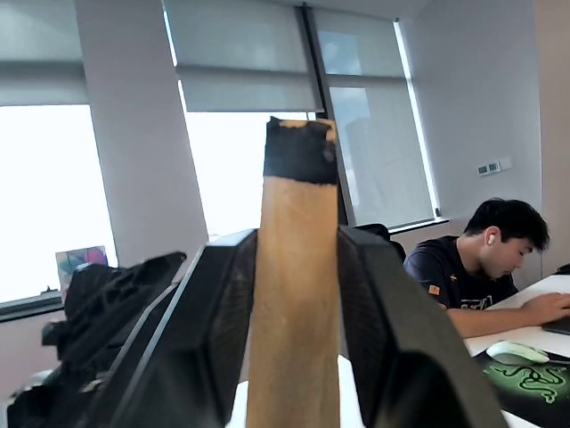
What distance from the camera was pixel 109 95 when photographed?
1.419m

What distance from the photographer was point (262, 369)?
8.8cm

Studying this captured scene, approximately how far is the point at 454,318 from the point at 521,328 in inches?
7.42

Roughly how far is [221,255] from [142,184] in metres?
1.634

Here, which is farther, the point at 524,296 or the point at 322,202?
the point at 524,296

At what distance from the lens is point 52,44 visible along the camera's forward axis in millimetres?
1418

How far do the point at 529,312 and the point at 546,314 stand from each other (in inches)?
1.77

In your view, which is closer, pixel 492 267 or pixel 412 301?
pixel 412 301

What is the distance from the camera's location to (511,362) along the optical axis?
64.5 cm

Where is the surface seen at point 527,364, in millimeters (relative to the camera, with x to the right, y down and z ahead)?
(556, 324, 627)

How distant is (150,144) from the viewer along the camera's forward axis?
1500 mm

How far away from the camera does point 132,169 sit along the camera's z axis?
1.464m

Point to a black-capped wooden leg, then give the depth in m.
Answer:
(298, 178), 0.093 m

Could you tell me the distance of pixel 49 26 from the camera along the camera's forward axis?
4.619 ft

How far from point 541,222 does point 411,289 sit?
115.3 cm

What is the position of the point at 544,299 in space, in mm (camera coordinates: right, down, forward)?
(797, 229, 840)

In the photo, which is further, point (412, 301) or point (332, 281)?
point (332, 281)

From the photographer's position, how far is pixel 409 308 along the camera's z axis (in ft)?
0.200
